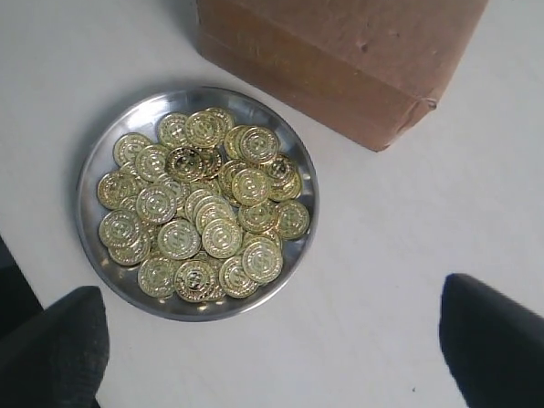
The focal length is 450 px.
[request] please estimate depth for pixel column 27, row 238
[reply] The distance from the camera to pixel column 27, row 238 is 0.372 m.
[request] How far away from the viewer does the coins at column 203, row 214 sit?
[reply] The coins at column 203, row 214 appears at a camera distance of 0.384 m.
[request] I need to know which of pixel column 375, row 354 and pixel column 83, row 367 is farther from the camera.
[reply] Depth comparison of pixel column 375, row 354 and pixel column 83, row 367: the farther is pixel column 375, row 354.
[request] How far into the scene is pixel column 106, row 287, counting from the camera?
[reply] From where the picture was taken, pixel column 106, row 287 is about 0.369 m away.
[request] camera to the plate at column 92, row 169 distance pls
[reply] Seen from the camera, the plate at column 92, row 169 lies at a depth of 0.383 m.
